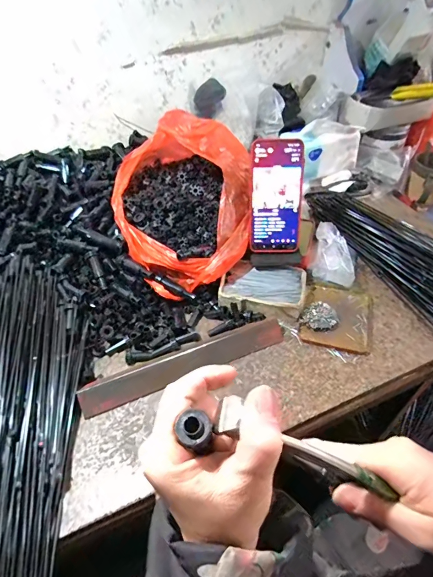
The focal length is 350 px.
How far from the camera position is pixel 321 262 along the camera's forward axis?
0.579 m

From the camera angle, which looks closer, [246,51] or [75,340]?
[75,340]

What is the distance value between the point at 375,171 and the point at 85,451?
774 mm

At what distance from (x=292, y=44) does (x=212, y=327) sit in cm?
69.3

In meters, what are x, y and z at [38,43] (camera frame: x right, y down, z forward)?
(-0.306, -0.422, 0.622)

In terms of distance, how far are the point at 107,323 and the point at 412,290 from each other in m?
0.472

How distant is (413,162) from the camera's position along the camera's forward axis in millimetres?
792

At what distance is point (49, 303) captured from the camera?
51.0cm

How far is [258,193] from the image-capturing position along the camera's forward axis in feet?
1.779

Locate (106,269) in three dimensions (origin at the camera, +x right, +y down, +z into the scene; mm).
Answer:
(-175, -29, 566)

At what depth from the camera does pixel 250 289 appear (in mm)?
553

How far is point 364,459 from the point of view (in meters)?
0.226

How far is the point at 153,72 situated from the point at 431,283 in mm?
657

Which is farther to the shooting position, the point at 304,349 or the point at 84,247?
the point at 84,247

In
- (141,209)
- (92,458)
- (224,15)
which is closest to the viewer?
(92,458)

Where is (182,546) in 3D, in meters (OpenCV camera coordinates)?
(-0.018, 0.134, 0.179)

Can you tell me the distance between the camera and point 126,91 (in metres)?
0.731

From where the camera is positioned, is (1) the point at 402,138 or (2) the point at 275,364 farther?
(1) the point at 402,138

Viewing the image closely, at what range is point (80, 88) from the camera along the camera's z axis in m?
0.685

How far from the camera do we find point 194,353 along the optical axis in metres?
0.482

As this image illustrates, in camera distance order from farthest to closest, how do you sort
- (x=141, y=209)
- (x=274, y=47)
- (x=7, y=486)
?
(x=274, y=47) > (x=141, y=209) > (x=7, y=486)

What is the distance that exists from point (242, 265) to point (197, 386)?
0.384 m

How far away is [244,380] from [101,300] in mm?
239
